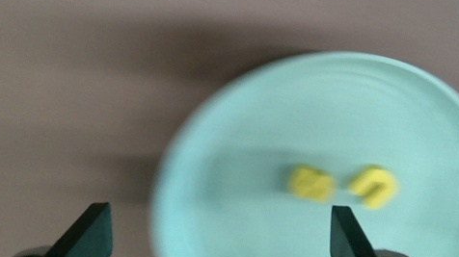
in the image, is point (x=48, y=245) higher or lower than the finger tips lower
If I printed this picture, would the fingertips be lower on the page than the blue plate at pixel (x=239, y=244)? no
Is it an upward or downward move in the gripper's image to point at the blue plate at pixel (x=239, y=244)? down
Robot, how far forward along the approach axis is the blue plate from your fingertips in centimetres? 6
